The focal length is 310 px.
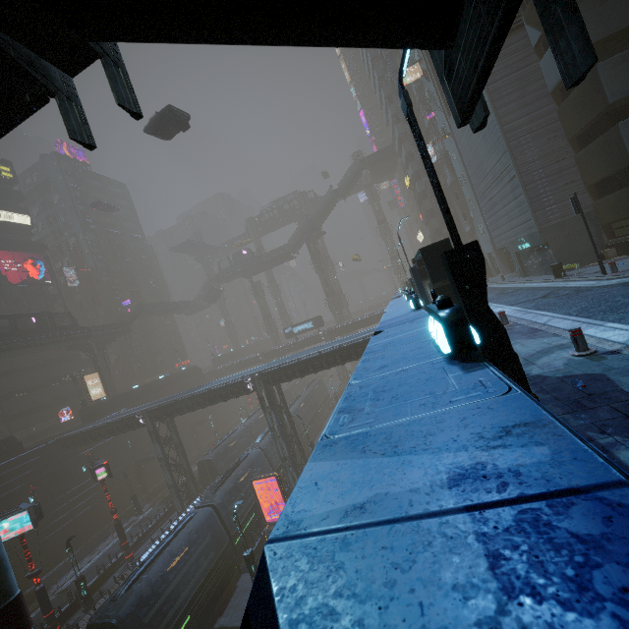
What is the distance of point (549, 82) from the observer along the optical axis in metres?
18.7

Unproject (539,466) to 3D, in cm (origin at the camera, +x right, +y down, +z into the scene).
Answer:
(76, 52, 107)

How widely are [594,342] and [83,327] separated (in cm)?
5363

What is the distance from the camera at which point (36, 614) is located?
25.4 m

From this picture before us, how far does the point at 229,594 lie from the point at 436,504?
87.2 ft

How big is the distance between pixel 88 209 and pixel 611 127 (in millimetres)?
79983

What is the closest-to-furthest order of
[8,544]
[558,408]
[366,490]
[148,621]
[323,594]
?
[323,594]
[366,490]
[558,408]
[148,621]
[8,544]

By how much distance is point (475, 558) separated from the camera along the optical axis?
821 millimetres

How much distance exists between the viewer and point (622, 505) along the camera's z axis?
0.82 metres

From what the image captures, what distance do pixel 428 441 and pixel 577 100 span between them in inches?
953

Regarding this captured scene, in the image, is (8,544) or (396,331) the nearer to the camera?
(396,331)

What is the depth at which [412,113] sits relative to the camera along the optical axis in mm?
5438

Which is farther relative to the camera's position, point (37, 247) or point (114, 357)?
point (114, 357)

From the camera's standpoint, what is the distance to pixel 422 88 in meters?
37.1

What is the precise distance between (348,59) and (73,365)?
86.2 metres

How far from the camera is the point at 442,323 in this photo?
2557 millimetres

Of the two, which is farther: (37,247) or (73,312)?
(73,312)

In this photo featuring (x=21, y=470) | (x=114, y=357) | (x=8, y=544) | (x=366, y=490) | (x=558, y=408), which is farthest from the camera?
(x=114, y=357)

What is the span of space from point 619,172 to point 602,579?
23903 millimetres

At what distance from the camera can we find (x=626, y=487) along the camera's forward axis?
866mm

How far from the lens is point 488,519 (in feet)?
3.04

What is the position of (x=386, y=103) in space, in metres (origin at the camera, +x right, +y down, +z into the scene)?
(11.19, -32.66, 48.72)

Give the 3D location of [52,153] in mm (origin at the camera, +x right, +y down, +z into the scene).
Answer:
(-50411, -30928, 60531)
